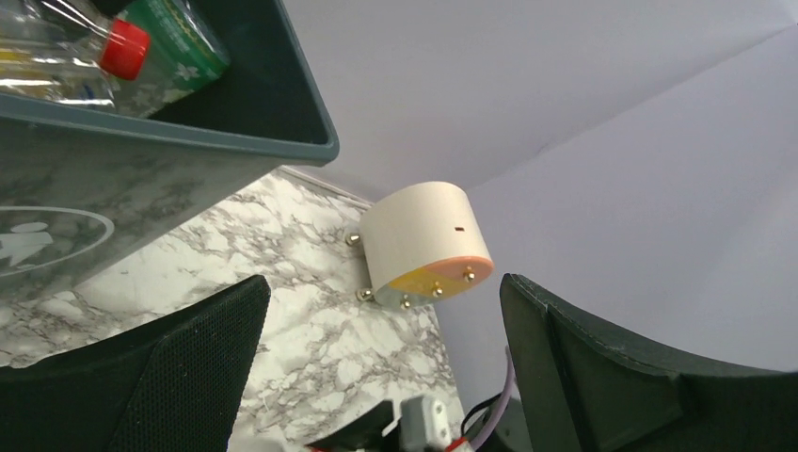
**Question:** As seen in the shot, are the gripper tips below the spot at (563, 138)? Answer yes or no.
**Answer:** yes

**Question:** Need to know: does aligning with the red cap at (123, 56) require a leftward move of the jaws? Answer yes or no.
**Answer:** yes

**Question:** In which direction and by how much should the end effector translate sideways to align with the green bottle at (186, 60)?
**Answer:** left: 0.137 m

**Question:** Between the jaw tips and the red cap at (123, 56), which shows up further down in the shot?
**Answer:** the jaw tips

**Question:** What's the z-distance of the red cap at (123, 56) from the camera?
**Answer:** 0.237 m

